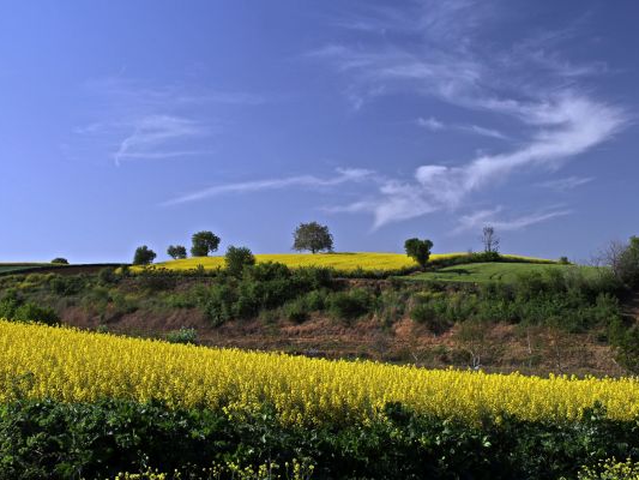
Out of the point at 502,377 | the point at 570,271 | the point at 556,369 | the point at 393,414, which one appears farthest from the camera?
the point at 570,271

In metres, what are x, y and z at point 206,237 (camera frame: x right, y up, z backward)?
(-13.09, 0.34, -73.27)

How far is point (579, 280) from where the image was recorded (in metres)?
32.3

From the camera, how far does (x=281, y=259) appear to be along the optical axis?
2130 inches

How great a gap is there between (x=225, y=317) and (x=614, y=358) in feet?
63.4

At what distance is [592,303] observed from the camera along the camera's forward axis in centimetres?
3123

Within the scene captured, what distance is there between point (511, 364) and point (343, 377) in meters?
16.2

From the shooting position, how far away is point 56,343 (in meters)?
13.2

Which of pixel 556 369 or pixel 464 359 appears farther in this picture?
pixel 464 359

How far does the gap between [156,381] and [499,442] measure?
4732 mm

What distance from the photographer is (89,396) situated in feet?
27.4

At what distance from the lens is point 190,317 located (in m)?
34.4

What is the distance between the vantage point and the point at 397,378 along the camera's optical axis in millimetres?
9839

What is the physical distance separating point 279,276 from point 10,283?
21475mm

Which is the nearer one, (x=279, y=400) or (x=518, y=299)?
(x=279, y=400)

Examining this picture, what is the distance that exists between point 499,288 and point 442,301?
10.6ft

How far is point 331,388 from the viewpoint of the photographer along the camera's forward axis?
28.2 feet

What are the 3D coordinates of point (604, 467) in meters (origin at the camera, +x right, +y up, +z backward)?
(3.27, -2.61, -7.27)

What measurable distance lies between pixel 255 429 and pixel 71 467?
182 centimetres

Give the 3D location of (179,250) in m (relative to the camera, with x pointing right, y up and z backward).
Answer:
(-16.98, -1.24, -76.36)

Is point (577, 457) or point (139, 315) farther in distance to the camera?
point (139, 315)

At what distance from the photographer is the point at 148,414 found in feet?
22.0

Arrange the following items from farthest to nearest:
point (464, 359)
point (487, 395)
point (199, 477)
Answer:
point (464, 359) > point (487, 395) > point (199, 477)
